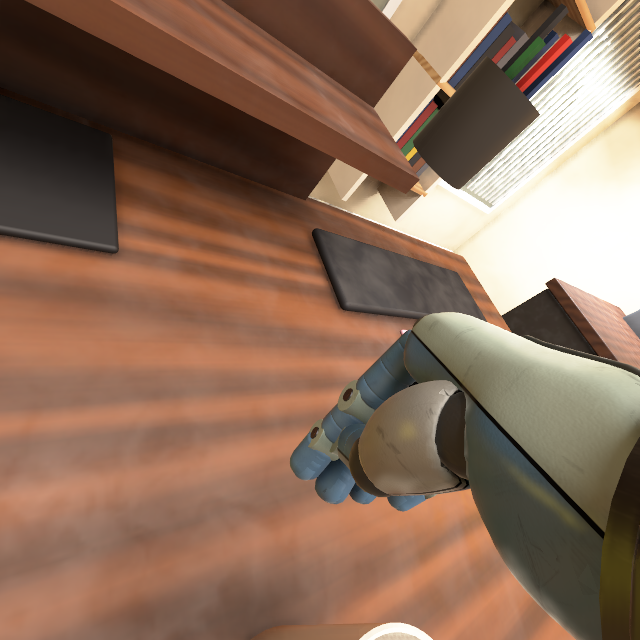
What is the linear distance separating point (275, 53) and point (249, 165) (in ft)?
0.481

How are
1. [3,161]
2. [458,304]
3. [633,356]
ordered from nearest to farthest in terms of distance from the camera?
[3,161] → [458,304] → [633,356]

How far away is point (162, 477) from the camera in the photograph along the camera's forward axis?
21.0 centimetres

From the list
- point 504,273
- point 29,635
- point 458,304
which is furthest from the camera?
point 504,273

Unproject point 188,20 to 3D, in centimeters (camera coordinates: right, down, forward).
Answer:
(-8.6, -19.6, 22.6)

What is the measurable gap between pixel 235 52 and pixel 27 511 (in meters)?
0.304

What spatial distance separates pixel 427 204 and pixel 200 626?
8.350 ft

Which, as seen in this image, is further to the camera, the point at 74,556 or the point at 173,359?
the point at 173,359

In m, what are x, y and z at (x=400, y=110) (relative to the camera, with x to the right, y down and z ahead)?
(0.343, -0.892, 1.473)

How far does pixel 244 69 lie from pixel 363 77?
0.661 ft

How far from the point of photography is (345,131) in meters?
0.298

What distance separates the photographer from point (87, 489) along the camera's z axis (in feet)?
0.610

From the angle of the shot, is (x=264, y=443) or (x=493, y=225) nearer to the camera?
(x=264, y=443)

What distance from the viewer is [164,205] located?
335 millimetres

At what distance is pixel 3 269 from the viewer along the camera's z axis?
0.723 feet

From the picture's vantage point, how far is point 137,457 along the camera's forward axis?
0.208m

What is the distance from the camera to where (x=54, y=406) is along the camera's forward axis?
0.197 meters

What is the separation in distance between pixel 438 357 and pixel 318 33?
0.378 meters

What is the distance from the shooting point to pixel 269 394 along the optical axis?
0.288 meters

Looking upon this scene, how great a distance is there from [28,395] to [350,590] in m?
0.239

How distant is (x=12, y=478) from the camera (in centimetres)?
17.1

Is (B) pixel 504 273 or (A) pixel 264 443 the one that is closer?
(A) pixel 264 443

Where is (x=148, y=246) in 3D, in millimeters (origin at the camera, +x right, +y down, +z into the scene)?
(-147, -63, 297)
